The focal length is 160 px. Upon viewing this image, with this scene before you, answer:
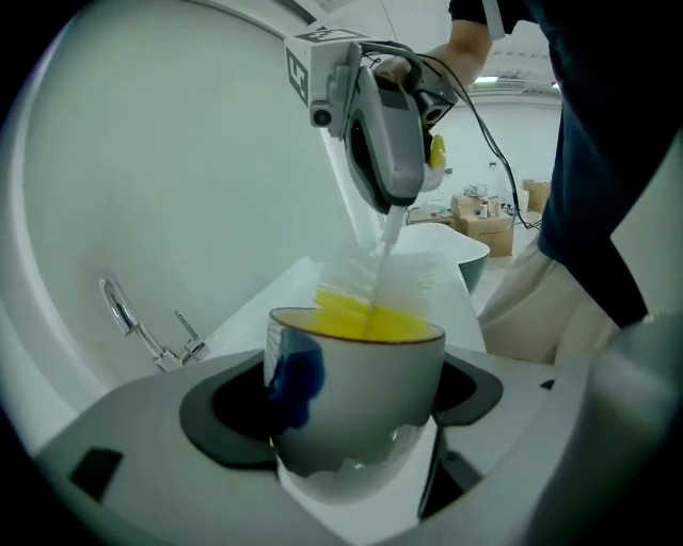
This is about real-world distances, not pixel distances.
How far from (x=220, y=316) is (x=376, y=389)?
546 mm

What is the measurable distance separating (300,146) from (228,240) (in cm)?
73.6

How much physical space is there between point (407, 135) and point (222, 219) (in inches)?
23.20

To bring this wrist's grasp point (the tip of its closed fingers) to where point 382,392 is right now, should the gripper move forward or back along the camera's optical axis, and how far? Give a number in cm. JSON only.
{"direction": "back", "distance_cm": 4.7}

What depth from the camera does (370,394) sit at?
0.062m

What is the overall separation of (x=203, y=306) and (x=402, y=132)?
57.6cm

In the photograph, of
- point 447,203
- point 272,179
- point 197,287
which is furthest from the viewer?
point 447,203

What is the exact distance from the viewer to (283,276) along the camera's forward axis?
1.677 feet

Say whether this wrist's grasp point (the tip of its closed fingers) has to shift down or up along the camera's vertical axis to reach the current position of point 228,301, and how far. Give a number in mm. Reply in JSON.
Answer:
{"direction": "down", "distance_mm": 46}

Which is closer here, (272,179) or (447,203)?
(272,179)

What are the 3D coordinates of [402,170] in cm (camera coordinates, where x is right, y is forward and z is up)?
(3.4, 8.0, 5.7)

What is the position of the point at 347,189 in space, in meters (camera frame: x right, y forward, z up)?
(0.029, 1.199, 0.647)

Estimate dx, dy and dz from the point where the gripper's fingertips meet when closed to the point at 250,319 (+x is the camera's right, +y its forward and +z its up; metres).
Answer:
(-0.252, 0.268, -0.074)

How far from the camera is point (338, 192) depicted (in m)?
1.171

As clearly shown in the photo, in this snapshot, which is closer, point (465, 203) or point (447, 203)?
point (465, 203)

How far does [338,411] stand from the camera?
0.061 meters

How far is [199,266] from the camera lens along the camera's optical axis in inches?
15.13

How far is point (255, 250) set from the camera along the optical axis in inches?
22.17

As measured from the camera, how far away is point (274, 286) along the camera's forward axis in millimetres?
475

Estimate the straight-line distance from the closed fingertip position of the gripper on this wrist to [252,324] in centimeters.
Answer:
36.3

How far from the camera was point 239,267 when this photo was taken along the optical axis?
0.502 meters

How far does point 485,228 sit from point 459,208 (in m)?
0.564

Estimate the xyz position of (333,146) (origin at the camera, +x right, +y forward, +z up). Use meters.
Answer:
(-0.079, 1.062, 0.957)

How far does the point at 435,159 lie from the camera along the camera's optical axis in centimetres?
10.8

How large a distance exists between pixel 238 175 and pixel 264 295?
0.473 meters

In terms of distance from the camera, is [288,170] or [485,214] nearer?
[288,170]

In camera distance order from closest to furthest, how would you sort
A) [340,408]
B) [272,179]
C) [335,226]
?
[340,408], [272,179], [335,226]
